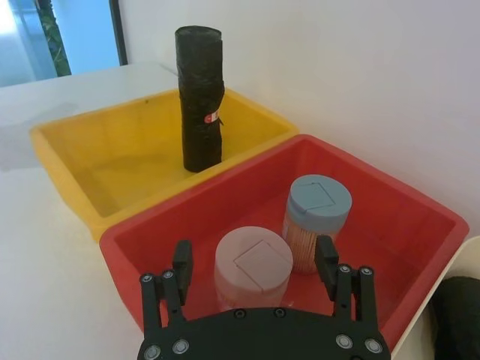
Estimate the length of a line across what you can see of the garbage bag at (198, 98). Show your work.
Real span ≈ 4.6 cm
Edge pixels: (180, 100), (223, 97)
Apparent span = sqrt((223 - 180)^2 + (100 - 97)^2) = 43 px
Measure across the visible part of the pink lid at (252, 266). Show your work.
Real span ≈ 4.8 cm
Edge pixels: (214, 269), (292, 264)
Apparent span = sqrt((292 - 214)^2 + (269 - 264)^2) = 78 px
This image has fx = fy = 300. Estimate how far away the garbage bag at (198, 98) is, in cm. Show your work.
Distance = focal length * real span / apparent span = 300 * 4.6 / 43 = 32.1 cm
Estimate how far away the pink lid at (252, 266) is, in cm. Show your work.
Distance = focal length * real span / apparent span = 300 * 4.8 / 78 = 18.5 cm
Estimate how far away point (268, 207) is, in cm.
32.9
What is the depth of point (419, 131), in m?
0.302
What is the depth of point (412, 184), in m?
0.327
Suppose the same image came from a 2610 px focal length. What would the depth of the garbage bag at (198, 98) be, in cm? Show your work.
Distance = focal length * real span / apparent span = 2610 * 4.6 / 43 = 279.2 cm
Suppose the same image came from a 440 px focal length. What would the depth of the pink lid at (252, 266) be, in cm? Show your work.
Distance = focal length * real span / apparent span = 440 * 4.8 / 78 = 27.1 cm
